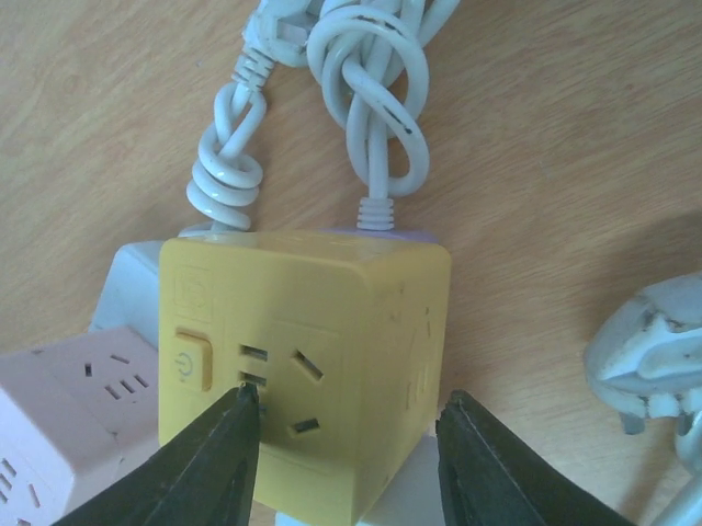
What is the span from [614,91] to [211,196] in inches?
5.92

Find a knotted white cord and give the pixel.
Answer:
(368, 99)

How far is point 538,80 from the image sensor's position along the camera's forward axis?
0.149 m

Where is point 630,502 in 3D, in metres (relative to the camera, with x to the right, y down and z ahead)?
(0.098, 0.085, 0.149)

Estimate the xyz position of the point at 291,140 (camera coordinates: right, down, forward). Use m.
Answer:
(-0.025, -0.052, 0.189)

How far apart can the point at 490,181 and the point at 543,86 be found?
36 mm

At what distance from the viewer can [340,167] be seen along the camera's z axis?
7.13 inches

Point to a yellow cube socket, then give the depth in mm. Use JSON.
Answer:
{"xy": [319, 351], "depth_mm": 87}

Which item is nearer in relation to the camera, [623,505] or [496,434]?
[496,434]

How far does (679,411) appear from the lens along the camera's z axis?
0.115 metres

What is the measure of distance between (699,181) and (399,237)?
0.096m

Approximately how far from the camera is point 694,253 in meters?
0.136

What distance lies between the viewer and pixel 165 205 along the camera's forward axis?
0.726 ft

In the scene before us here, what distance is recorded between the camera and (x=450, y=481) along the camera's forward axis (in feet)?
0.286

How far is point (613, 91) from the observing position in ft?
0.462

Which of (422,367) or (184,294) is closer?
(184,294)

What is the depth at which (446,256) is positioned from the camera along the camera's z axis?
0.143 m

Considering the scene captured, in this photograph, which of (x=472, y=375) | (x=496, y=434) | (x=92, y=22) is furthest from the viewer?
(x=92, y=22)

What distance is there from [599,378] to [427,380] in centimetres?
5.1
